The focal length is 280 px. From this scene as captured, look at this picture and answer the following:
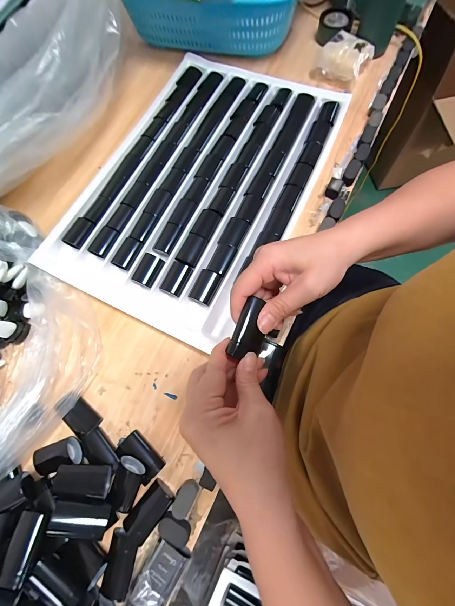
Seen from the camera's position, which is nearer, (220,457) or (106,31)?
(220,457)

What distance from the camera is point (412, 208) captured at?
28.3cm

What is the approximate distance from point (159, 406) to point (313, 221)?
0.358 m

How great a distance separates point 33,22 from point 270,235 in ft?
1.448

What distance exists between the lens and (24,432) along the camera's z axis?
33.8cm

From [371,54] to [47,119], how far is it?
0.567m

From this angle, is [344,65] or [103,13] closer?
[103,13]

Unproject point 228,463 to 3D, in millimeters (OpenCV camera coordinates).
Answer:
(1, 110, 190)

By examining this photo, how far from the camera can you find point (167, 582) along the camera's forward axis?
0.297 meters

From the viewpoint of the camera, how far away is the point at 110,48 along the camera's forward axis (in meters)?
0.464

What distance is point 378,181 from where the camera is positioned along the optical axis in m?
1.194

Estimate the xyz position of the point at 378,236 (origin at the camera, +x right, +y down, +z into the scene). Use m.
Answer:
(0.143, -0.063, 0.263)

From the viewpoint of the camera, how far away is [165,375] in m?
0.383

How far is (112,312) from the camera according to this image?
41.3 centimetres

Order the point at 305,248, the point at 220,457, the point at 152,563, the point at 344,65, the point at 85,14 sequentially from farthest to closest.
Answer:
the point at 344,65, the point at 85,14, the point at 152,563, the point at 305,248, the point at 220,457

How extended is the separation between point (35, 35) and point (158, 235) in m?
0.321

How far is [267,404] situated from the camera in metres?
0.215

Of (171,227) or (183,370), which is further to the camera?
(171,227)

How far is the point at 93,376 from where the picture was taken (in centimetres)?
38.4

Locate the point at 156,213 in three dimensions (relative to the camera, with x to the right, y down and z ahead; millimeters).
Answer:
(-114, -143, 442)

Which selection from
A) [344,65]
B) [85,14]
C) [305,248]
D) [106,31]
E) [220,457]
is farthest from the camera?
[344,65]

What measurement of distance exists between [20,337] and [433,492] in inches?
19.35

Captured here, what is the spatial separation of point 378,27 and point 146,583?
97.0 cm
